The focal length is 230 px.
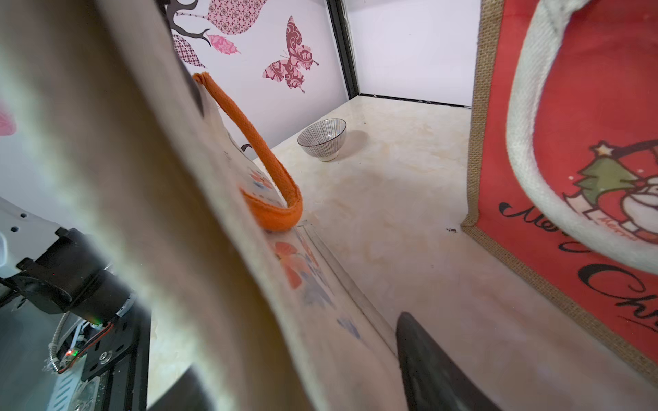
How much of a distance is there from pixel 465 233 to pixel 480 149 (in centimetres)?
11.2

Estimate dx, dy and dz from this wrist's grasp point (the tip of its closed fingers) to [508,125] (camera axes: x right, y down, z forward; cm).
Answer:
(13.1, -9.8, 6.6)

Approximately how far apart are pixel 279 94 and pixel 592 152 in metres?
0.69

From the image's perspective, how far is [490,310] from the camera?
0.748ft

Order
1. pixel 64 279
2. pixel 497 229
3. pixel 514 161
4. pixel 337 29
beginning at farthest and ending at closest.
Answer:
pixel 337 29
pixel 64 279
pixel 497 229
pixel 514 161

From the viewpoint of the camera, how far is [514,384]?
0.613 feet

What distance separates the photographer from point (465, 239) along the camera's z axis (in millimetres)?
289

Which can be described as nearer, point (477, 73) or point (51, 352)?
point (477, 73)

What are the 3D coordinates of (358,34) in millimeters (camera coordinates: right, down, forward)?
(114, -461, 697)

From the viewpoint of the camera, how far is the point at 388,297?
0.884 feet

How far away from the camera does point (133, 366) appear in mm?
310

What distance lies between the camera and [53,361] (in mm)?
353

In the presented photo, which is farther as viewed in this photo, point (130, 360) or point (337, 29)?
point (337, 29)

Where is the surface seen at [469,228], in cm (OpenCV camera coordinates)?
(18.8, 3.7, 29.2)

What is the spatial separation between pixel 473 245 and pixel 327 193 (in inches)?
9.78

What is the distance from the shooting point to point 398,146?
1.595 feet

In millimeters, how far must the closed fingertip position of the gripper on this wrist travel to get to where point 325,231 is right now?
284

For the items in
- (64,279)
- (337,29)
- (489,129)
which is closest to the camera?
(489,129)

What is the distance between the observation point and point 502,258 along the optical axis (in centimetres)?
25.5

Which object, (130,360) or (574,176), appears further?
(130,360)

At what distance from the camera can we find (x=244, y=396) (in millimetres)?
64

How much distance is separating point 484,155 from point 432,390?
0.764ft

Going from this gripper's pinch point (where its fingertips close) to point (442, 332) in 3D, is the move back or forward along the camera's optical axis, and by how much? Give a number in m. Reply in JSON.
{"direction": "forward", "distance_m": 0.133}

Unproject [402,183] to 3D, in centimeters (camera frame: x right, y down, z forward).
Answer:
(14.2, -2.3, 40.1)

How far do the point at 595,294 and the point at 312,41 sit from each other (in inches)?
30.85

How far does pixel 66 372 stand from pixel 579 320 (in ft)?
2.03

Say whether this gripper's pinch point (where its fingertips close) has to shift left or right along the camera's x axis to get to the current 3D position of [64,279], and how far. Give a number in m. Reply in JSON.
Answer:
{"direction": "left", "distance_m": 0.336}
